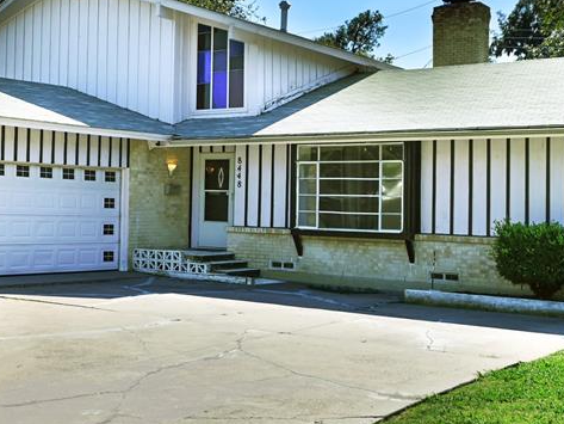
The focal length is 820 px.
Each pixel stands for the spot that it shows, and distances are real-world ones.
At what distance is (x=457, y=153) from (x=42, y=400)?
1032 cm

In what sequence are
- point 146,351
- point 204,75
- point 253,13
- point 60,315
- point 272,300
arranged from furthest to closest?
point 253,13 → point 204,75 → point 272,300 → point 60,315 → point 146,351

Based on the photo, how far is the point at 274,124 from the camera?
56.7 ft

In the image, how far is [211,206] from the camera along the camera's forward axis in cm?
1912

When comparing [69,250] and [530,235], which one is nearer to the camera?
[530,235]

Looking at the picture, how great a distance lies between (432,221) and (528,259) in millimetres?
2243

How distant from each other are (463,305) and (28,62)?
13.9 metres

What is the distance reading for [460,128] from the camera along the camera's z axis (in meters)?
14.3

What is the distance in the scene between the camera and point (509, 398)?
22.9 feet

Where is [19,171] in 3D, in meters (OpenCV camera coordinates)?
(-5.12, -0.79, 15.58)

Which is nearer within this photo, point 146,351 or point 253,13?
point 146,351

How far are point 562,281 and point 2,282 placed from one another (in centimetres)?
948

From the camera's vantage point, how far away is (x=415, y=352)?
925 cm

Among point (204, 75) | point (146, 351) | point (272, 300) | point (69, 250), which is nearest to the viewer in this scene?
point (146, 351)

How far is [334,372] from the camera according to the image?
26.5ft

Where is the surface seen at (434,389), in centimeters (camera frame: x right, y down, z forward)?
(130, 153, 733)

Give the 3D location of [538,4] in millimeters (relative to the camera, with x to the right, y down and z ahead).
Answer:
(13819, -11310, 45966)

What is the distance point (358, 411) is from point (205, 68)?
14238 mm

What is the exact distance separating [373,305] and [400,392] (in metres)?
6.38

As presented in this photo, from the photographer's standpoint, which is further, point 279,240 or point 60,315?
point 279,240

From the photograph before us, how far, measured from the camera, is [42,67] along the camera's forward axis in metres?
21.5

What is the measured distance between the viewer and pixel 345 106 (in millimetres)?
17669

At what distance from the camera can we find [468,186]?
1515 centimetres
